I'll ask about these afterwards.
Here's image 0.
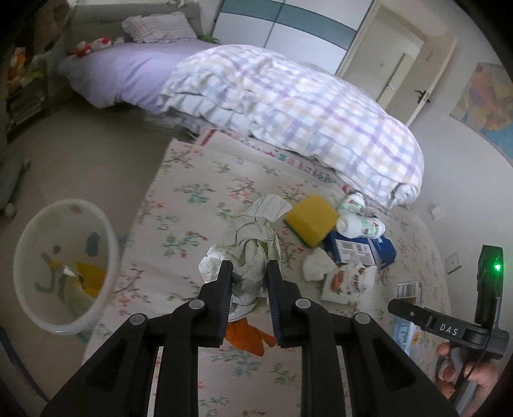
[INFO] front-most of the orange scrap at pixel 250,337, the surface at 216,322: The surface at 216,322
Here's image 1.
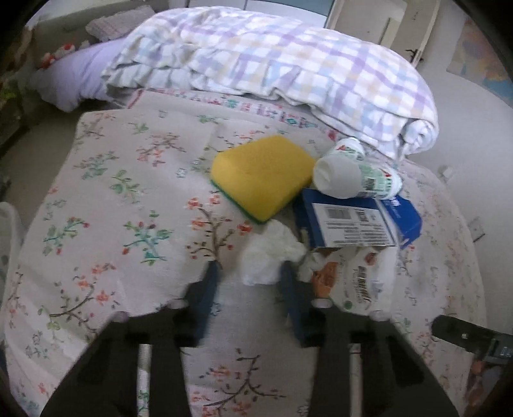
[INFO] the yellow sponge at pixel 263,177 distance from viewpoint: 13.8 centimeters
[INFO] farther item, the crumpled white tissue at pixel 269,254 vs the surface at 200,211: The surface at 200,211
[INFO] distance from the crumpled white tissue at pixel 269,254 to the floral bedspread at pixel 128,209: 11.2 centimeters
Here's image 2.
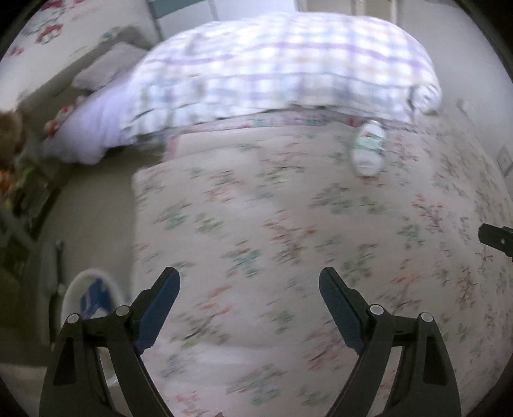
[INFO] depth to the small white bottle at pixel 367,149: 21.9 centimeters
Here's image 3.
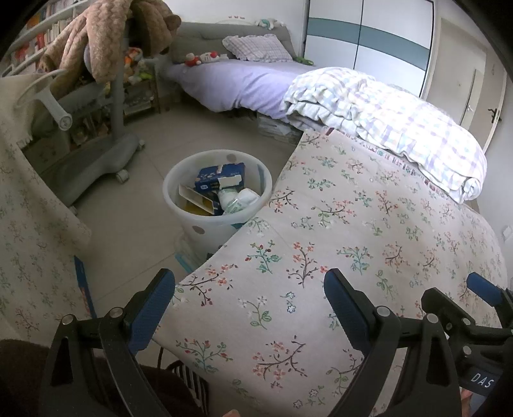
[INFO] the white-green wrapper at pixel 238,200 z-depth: 29.2 centimeters
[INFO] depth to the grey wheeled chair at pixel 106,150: 73.4 centimeters
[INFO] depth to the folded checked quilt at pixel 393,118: 37.1 centimeters
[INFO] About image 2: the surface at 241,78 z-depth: 25.9 centimeters
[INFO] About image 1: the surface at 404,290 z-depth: 14.3 centimeters
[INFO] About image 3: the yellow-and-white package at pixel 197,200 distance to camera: 32.4 centimeters
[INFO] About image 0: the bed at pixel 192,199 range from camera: 25.8 centimeters
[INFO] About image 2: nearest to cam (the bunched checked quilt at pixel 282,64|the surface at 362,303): The surface at 362,303
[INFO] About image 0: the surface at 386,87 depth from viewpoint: 225.2 centimeters
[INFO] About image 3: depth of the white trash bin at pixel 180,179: 34.9 centimeters
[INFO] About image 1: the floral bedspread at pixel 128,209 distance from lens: 13.3 centimeters
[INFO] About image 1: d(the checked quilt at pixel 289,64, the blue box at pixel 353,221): 22.1 centimeters
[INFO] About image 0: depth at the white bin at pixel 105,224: 19.5 centimeters
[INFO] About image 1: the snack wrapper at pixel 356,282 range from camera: 13.5 centimeters
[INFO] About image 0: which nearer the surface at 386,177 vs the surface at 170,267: The surface at 170,267
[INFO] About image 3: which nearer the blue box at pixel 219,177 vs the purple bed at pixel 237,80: The blue box
